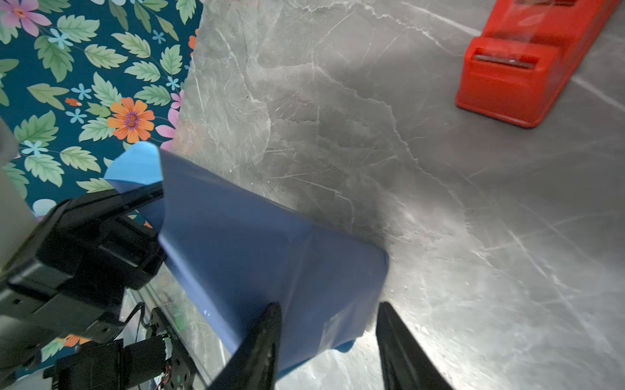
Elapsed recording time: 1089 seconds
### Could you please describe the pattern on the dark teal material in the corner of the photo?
It has a floral pattern with green leaves and orange, pink and light blue flowers.

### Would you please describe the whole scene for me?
A grey, marble-patterned surface fills most of the view, with a blue object near the black gripper parts and a red plastic object towards the top right. A dark teal floral material lies beyond the edge of the surface on the left. Two dark gripper fingertips poke in from the bottom.

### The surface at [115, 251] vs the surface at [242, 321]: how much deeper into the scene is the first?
70 mm.

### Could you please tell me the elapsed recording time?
1089 seconds

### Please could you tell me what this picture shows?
It shows a close view from a gripper's camera of a blue object and a red plastic object on a grey marbled surface, beside a floral material.

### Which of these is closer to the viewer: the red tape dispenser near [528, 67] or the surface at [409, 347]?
The surface at [409, 347].

